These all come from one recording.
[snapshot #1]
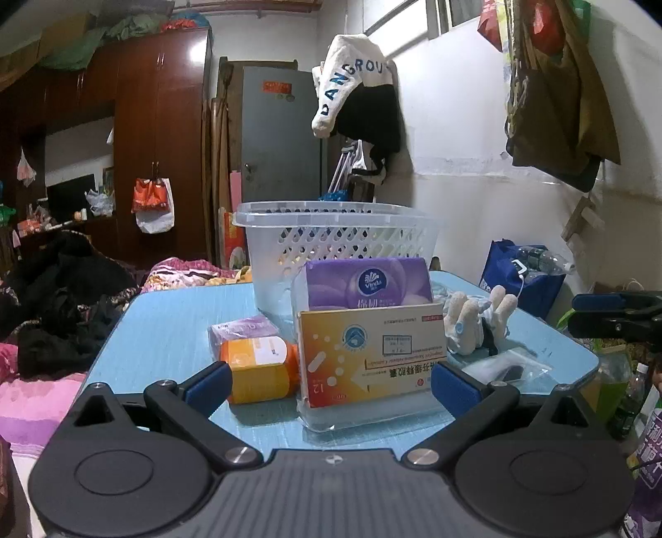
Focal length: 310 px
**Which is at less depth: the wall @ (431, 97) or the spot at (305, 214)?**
The spot at (305, 214)

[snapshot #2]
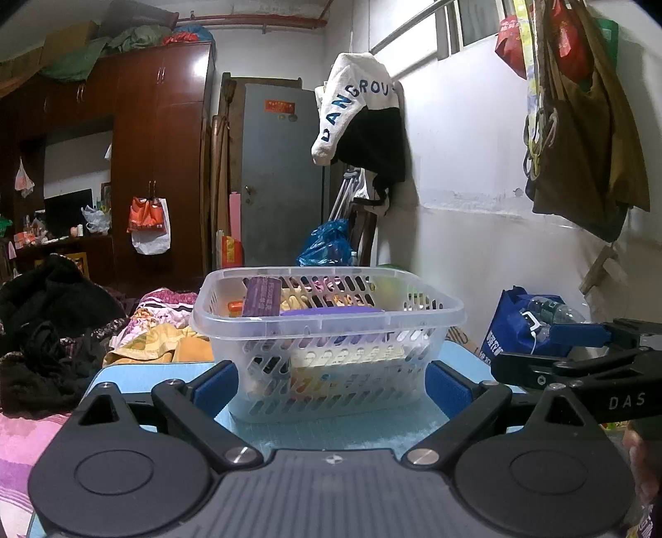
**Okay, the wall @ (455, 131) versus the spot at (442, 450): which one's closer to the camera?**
The spot at (442, 450)

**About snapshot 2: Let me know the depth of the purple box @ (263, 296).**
27.5 centimetres

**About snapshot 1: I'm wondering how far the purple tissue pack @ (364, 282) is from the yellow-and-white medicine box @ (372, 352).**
6.5 centimetres

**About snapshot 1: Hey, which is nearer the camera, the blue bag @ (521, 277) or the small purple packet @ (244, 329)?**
The small purple packet

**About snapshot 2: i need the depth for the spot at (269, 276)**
41.1 centimetres

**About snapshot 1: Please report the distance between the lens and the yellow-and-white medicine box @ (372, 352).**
22.8 centimetres

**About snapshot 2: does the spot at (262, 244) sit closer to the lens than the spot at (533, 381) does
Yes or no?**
No

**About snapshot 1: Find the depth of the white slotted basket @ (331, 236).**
35.3 centimetres

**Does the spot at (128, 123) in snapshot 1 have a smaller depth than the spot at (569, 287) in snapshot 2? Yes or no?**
No

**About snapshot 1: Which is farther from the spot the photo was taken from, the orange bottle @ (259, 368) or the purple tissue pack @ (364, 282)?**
The purple tissue pack

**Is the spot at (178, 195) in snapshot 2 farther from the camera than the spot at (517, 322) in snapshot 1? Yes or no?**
Yes

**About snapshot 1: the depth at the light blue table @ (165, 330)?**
33.2 centimetres

